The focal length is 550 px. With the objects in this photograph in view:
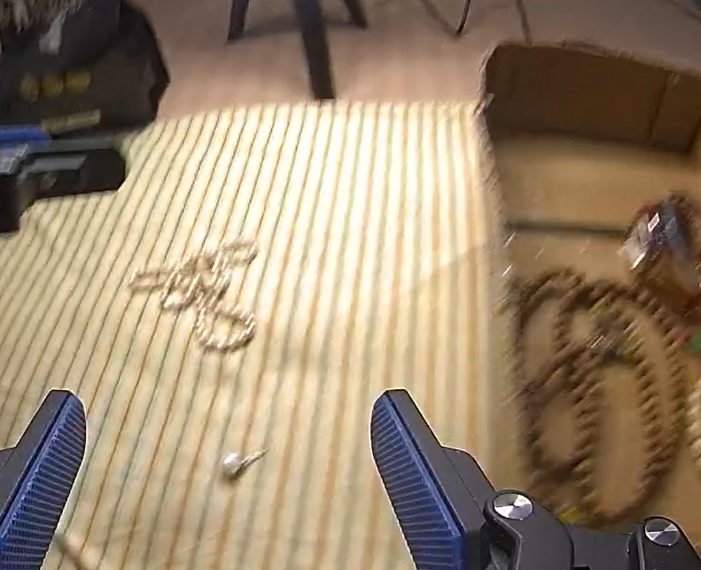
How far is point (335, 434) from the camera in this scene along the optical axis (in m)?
0.22

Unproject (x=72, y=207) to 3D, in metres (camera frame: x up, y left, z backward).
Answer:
(0.047, 0.167, -0.297)

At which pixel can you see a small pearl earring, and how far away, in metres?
(240, 464), 0.211 metres

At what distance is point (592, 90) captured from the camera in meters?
0.30

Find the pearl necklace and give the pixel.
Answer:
(200, 292)

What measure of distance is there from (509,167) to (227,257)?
16.7 centimetres

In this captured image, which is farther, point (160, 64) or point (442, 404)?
point (160, 64)

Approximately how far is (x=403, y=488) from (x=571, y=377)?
0.491 feet

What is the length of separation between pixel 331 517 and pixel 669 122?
0.30m

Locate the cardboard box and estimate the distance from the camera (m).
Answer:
(595,93), 0.296 m

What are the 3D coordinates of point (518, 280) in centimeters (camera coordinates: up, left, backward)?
(0.1, -8.3, -25.9)

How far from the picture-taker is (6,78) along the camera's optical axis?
0.30 m

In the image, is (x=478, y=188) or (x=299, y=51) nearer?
(x=478, y=188)

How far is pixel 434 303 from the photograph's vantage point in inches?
10.08

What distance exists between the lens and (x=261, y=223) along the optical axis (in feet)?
0.95

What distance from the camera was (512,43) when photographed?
27.9 centimetres

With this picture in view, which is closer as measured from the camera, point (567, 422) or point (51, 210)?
point (567, 422)

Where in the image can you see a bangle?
(683, 235)

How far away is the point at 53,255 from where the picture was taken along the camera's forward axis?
10.89 inches

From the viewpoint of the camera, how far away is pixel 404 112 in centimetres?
34.1

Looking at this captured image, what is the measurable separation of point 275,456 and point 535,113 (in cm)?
24.5
